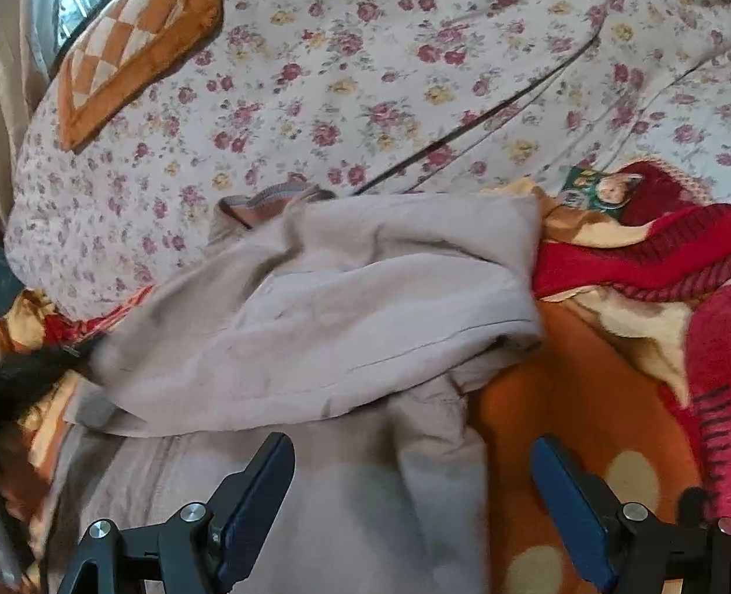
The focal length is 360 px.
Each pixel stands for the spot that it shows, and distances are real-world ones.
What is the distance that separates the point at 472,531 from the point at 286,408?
0.369 ft

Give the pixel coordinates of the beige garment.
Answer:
(346, 303)

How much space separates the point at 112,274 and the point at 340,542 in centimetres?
56.5

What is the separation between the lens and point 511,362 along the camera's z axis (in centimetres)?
16.7

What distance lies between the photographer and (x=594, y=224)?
0.22m

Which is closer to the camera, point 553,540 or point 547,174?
point 553,540

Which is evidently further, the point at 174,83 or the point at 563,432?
the point at 174,83

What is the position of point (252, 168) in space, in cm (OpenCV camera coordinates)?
(-12.9, -14.6, 37.6)

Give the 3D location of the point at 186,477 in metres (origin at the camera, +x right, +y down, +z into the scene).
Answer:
(-0.116, 0.107, 0.185)

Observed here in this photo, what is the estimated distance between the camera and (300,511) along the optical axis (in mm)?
148

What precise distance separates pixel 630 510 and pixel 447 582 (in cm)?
8.0

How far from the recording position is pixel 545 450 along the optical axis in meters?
0.09

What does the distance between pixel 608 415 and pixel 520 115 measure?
10.94 inches

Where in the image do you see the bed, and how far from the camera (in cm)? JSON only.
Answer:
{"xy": [381, 46], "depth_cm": 32.0}

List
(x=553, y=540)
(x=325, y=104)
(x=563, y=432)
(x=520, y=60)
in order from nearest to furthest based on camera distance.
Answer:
1. (x=553, y=540)
2. (x=563, y=432)
3. (x=520, y=60)
4. (x=325, y=104)

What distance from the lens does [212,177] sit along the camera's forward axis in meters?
0.39

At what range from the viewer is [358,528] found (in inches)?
5.23

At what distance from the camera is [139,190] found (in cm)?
43.7

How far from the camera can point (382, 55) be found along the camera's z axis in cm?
32.1
